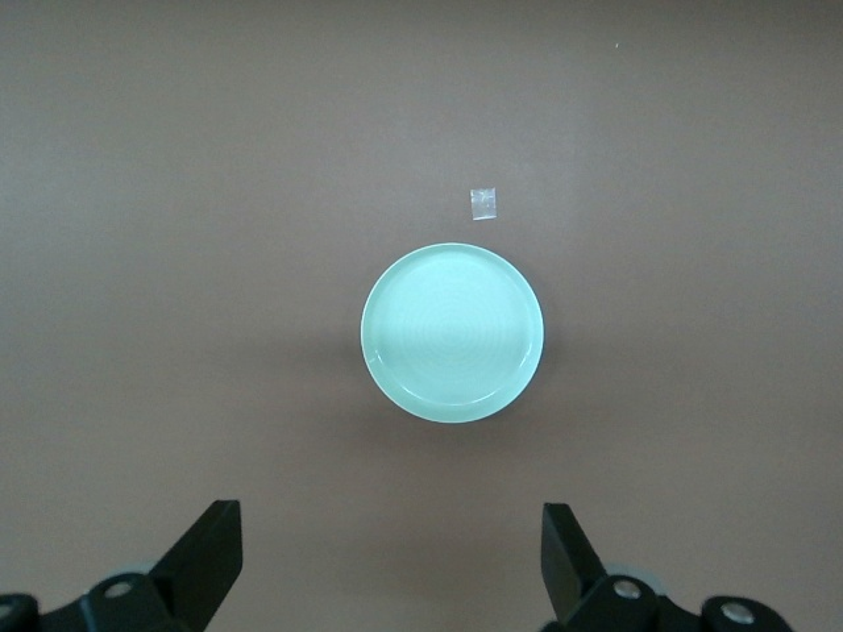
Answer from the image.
I'd like to know the width of the green plate. (Unit: cm) Format: JSON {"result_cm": 18.5}
What is the direct line distance between the small pale tape square seen at column 484, row 207 and the green plate seen at column 452, row 328? (Unit: cm) Format: JSON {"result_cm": 12.7}
